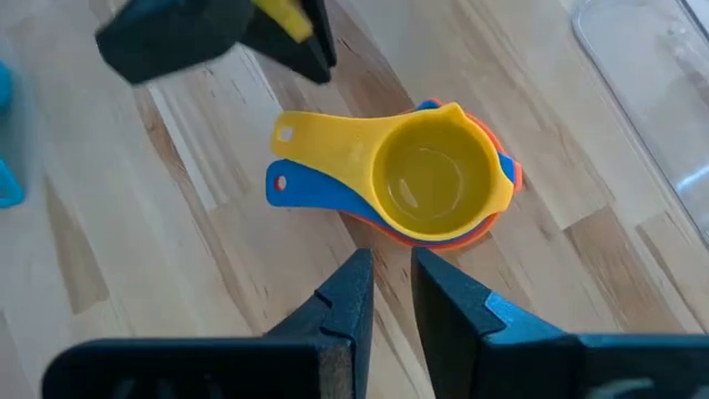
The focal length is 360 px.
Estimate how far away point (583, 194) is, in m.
0.25
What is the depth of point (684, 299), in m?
0.24
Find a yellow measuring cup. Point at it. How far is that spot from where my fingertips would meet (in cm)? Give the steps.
Where the fingertips would meet: pixel (396, 261), depth: about 10.9 cm
Yellow measuring cup: pixel (414, 160), depth: about 21.7 cm
Forward = object depth - fingertip depth = 21.7 - 10.9 = 10.8 cm
Right of the fingertips: about 2.2 cm
Down from the fingertips: about -4.3 cm
Distance = sqrt(forward^2 + right^2 + down^2) = sqrt(10.8^2 + 2.2^2 + (-4.3)^2) = 11.8 cm
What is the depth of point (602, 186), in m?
0.25
